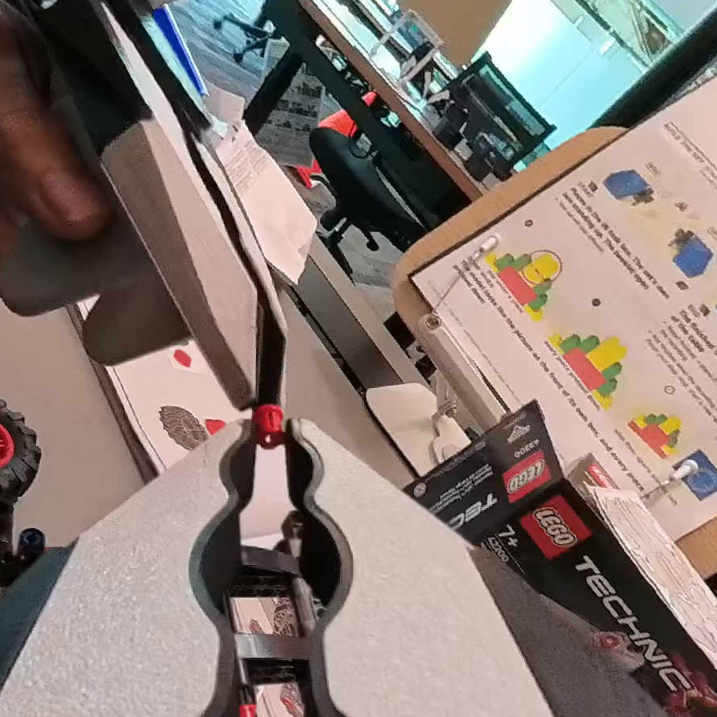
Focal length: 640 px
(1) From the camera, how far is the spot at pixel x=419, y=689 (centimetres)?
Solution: 6.9cm
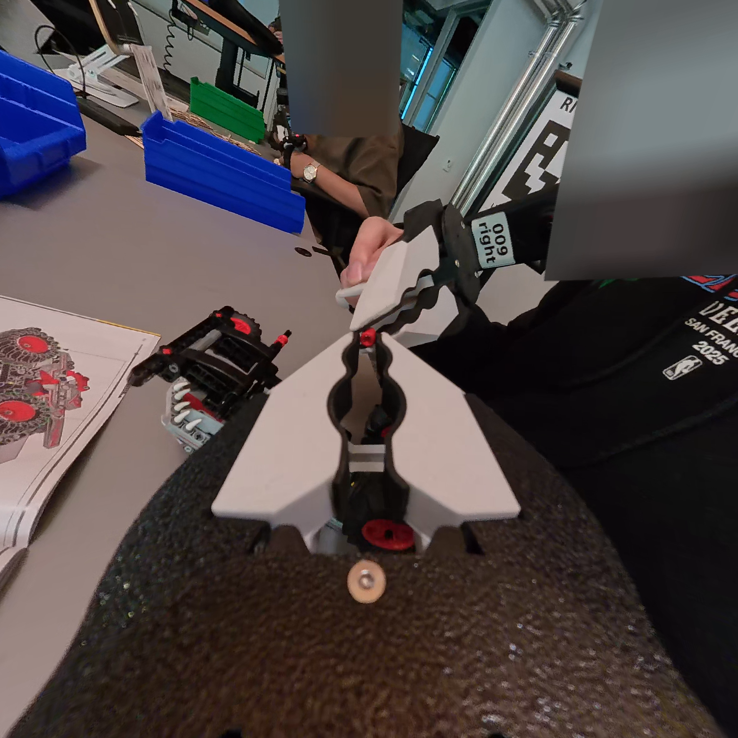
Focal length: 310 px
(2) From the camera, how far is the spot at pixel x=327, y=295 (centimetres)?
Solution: 52.7cm
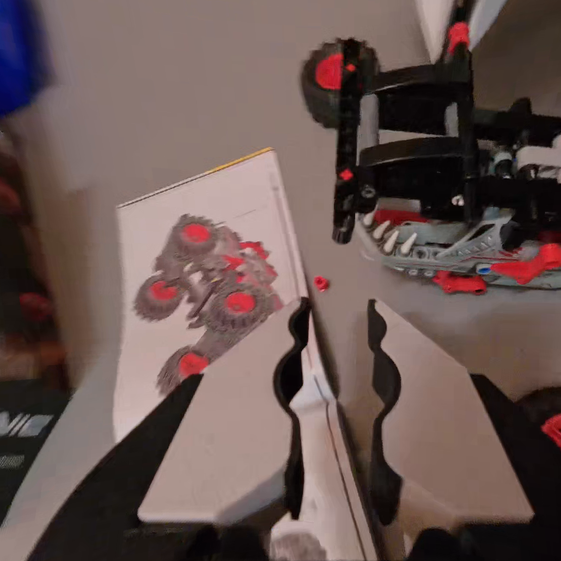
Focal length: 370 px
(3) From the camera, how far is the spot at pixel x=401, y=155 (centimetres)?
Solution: 12.6cm
